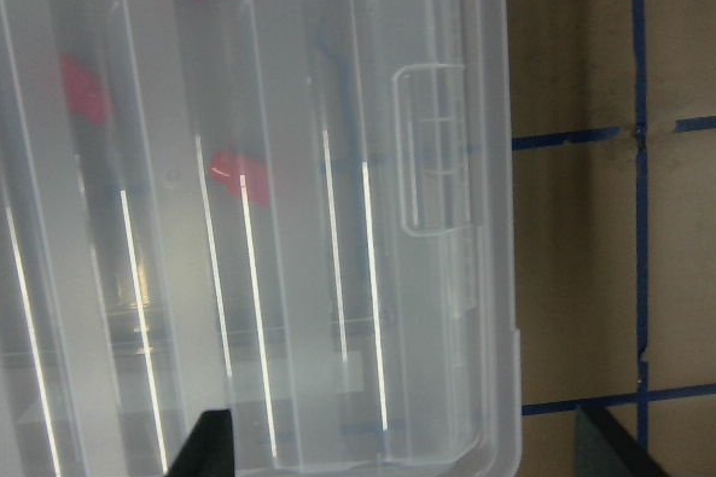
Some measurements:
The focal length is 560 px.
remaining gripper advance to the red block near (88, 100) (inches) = 6.7
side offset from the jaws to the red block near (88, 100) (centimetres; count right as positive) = -16.7
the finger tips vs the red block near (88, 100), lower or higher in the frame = lower
